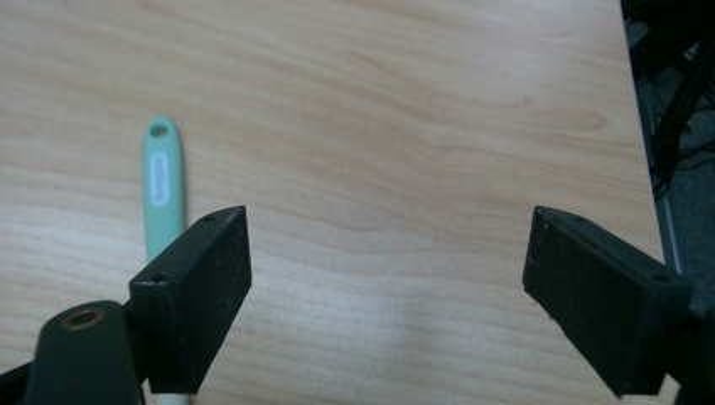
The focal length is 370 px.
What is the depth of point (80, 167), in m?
0.15
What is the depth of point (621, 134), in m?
0.19
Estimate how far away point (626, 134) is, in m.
0.19
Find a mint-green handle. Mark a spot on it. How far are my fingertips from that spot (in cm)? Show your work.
Where the fingertips would meet: pixel (385, 230), depth ~ 11.2 cm
Mint-green handle: pixel (162, 171), depth ~ 14.6 cm
Ahead = object depth - fingertip depth = 14.6 - 11.2 = 3.4 cm
Right of the fingertips ~ -8.6 cm
Down from the fingertips ~ -2.1 cm
Distance = sqrt(ahead**2 + right**2 + down**2) = sqrt(3.4**2 + (-8.6)**2 + (-2.1)**2) = 9.5 cm
